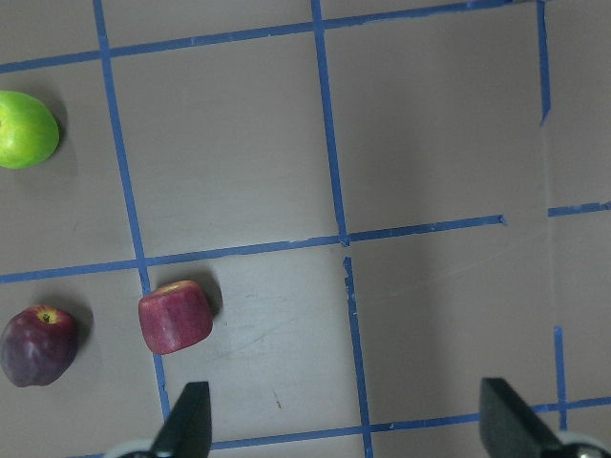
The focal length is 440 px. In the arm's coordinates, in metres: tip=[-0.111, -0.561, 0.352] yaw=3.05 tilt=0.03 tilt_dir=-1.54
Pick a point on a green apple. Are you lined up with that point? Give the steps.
Green apple: pixel (29, 126)
Going straight down, the gripper lands at: (322, 256)
Gap right in the image ≈ -0.298 m
Gap up in the image ≈ 0.147 m
Image right, in the arm's axes = (cos(yaw), sin(yaw)) = (cos(3.05), sin(3.05)) = (-0.996, 0.091)
Image up, in the arm's axes = (-sin(yaw), cos(yaw)) = (-0.091, -0.996)
Move = gap right · image right + gap up · image up = -0.298 · (-0.996, 0.091) + 0.147 · (-0.091, -0.996) = (0.283, -0.174) m
New position = tip + move = (-0.111, -0.561) + (0.283, -0.174) = (0.172, -0.735) m
Length of the move = √(0.283² + (-0.174)²) = 0.332 m
Lined up (within 0.02 m)? 0.332 ≥ 0.02, so no
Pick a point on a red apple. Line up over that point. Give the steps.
Red apple: pixel (175, 314)
Going straight down, the gripper lands at: (322, 256)
Gap right in the image ≈ -0.155 m
Gap up in the image ≈ -0.049 m
Image right, in the arm's axes = (cos(yaw), sin(yaw)) = (cos(3.05), sin(3.05)) = (-0.996, 0.091)
Image up, in the arm's axes = (-sin(yaw), cos(yaw)) = (-0.091, -0.996)
Move = gap right · image right + gap up · image up = -0.155 · (-0.996, 0.091) + (-0.049) · (-0.091, -0.996) = (0.159, 0.035) m
New position = tip + move = (-0.111, -0.561) + (0.159, 0.035) = (0.048, -0.526) m
Length of the move = √(0.159² + 0.035²) = 0.163 m
Lined up to begin with (within 0.02 m)? 0.163 ≥ 0.02, so no
